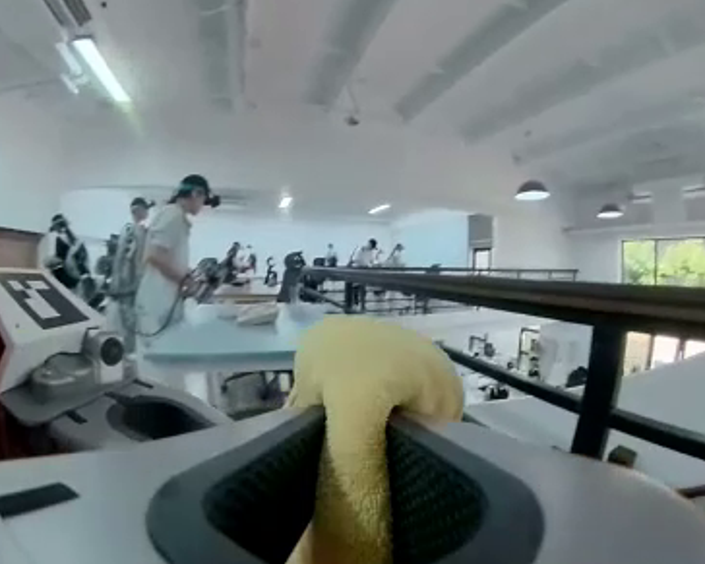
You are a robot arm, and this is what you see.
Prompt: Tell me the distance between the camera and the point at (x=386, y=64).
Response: Roughly 314cm.

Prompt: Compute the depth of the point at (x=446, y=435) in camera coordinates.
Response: The camera is 8cm from the point at (x=446, y=435).

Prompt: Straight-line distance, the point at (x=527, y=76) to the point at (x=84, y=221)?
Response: It comes to 635cm.

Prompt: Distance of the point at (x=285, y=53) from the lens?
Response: I'd say 280cm.

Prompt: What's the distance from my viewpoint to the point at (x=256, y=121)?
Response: I'd estimate 382cm.

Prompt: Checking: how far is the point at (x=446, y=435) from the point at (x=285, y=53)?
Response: Looks like 394cm.

